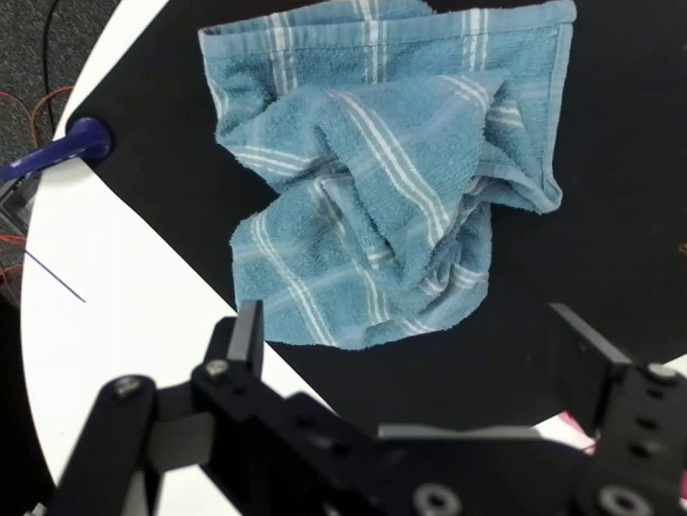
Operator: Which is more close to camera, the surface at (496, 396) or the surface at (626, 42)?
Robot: The surface at (626, 42)
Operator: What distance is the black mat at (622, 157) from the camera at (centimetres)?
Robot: 33.9 cm
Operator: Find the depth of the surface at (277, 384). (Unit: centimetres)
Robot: 43.5 cm
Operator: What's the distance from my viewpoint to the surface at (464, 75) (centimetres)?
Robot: 29.6 cm
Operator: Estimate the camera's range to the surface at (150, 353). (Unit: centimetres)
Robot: 43.3 cm
